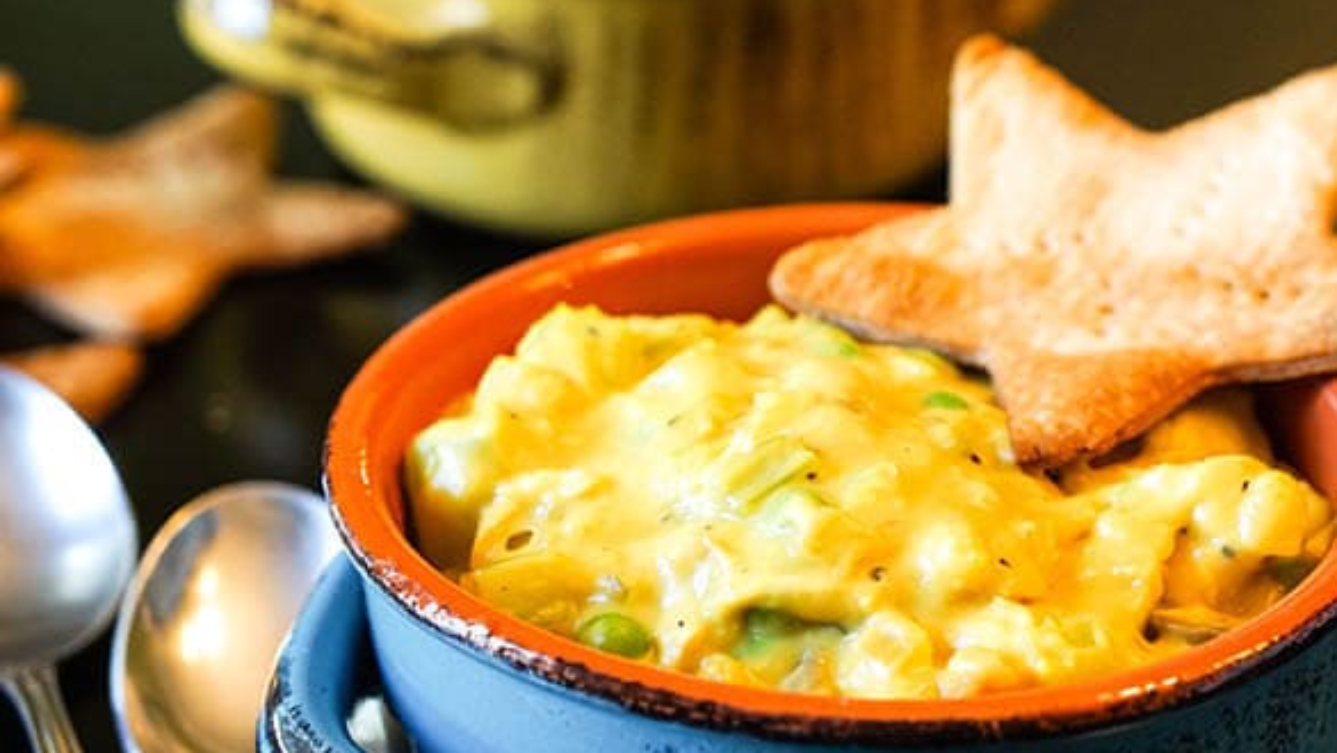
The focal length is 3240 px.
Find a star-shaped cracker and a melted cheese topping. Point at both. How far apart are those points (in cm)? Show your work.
Star-shaped cracker: pixel (1128, 249), depth ≈ 40.1 cm
Melted cheese topping: pixel (838, 512), depth ≈ 35.3 cm
Offset in the image plane ≈ 4.9 cm
Depth offset = 40.1 - 35.3 = 4.8 cm
Distance = √(offset in the image plane² + depth offset²) = √(4.9² + 4.8²) = 6.9 cm
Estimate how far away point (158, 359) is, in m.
0.508
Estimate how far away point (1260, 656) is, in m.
0.331
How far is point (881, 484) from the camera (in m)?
0.358
